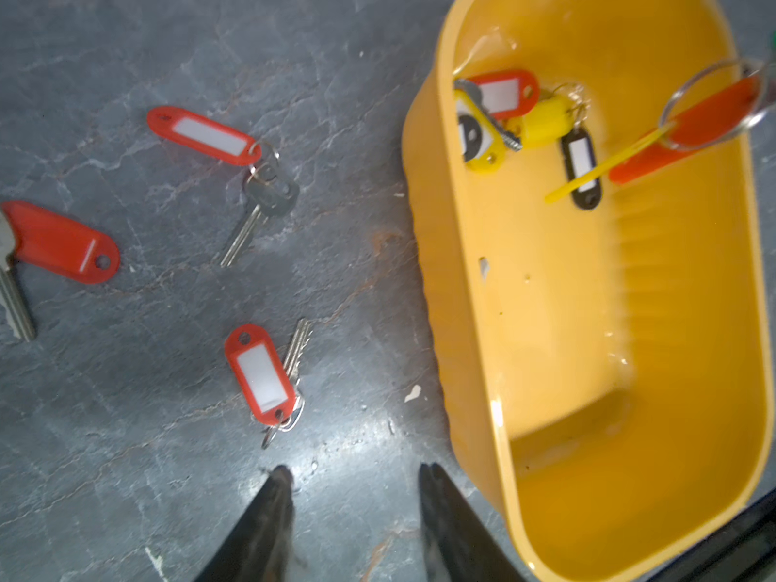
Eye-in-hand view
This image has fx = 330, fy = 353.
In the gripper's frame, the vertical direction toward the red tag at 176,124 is up.
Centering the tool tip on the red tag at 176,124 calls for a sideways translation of 80 mm to the left.
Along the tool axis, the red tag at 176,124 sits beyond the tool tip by 99 mm.
